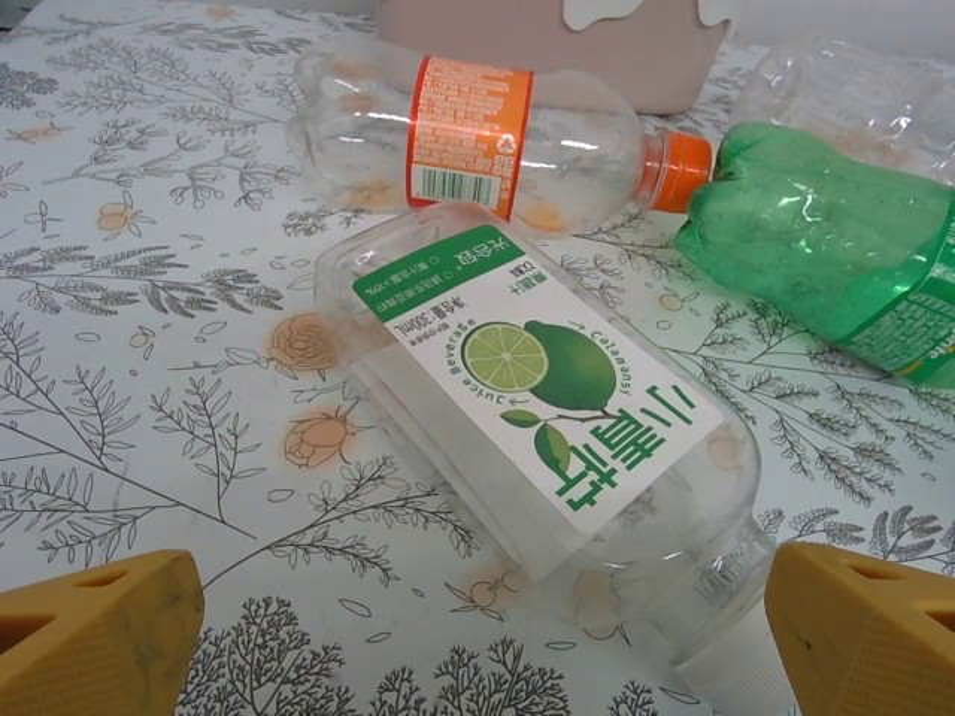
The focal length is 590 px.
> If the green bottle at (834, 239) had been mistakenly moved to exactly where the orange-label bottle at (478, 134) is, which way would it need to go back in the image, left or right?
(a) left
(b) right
(b) right
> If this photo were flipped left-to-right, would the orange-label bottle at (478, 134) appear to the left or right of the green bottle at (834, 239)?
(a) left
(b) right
(b) right
